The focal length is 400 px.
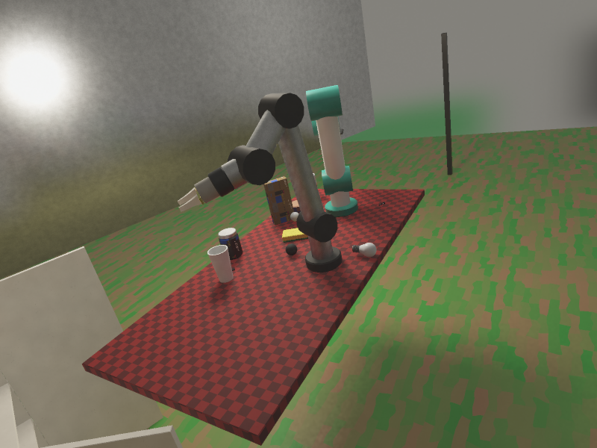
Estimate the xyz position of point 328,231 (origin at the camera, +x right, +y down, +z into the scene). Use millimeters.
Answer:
(95, 22, 1260)

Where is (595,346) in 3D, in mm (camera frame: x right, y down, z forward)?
(1411, 582, 1895)

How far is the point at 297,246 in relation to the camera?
4.944ft

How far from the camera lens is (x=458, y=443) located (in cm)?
160.1

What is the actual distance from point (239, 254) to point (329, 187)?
0.454 m

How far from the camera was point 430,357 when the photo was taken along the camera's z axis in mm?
2035

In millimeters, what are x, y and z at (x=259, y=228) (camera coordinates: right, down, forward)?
(-169, 21, 1726)

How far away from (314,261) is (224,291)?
31.2 centimetres

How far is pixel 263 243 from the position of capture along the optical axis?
158.8 centimetres

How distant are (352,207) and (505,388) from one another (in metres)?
1.071

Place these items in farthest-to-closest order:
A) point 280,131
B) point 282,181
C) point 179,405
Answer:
point 282,181 → point 280,131 → point 179,405

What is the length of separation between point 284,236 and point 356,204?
351 mm

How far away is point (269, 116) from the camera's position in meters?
1.076

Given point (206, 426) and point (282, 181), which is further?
point (206, 426)

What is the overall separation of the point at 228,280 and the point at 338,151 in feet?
2.105

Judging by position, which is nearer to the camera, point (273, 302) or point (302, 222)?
point (273, 302)

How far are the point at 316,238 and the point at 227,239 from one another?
0.390m

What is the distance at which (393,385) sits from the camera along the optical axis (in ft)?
6.296

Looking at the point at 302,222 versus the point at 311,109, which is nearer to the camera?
the point at 302,222

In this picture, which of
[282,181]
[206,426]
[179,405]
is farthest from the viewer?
[206,426]

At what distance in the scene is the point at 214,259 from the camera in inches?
51.86

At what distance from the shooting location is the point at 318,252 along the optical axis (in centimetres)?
129.7

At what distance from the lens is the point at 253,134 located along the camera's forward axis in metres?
1.066
